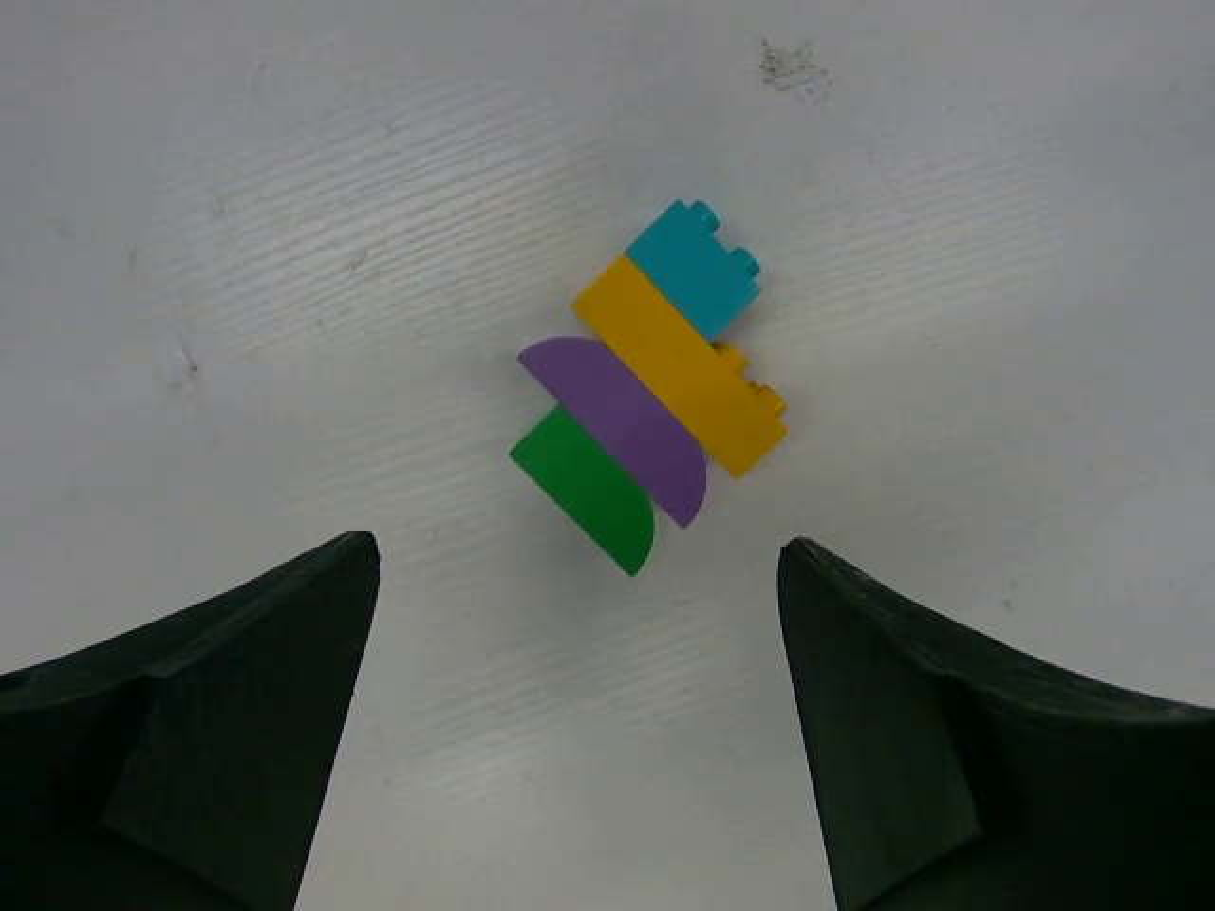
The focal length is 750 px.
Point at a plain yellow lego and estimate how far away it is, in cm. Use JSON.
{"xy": [693, 374], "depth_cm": 19.1}
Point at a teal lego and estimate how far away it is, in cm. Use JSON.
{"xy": [707, 279], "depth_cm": 18.7}
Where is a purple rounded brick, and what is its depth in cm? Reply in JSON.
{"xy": [593, 384], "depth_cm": 19.1}
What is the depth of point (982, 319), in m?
0.220
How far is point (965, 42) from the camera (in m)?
0.206
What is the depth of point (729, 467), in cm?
19.5
